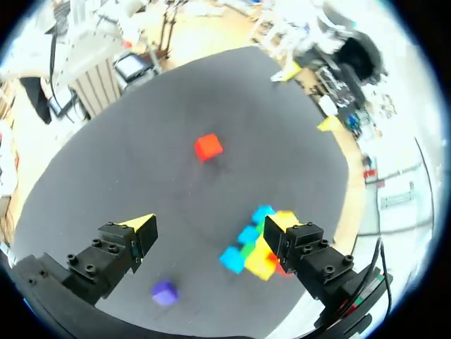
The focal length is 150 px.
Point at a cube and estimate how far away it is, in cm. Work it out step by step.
Position in the image: (207, 146)
Edges: (202, 136), (212, 157)
Span in the image = sqrt((212 - 202)^2 + (157 - 136)^2) = 23 px
Actual span ≈ 3.4 cm
Distance = focal length * actual span / span in the image = 150 * 3.4 / 23 = 22.2 cm
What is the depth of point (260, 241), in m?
0.183
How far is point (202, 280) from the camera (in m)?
0.191
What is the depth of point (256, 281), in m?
0.216
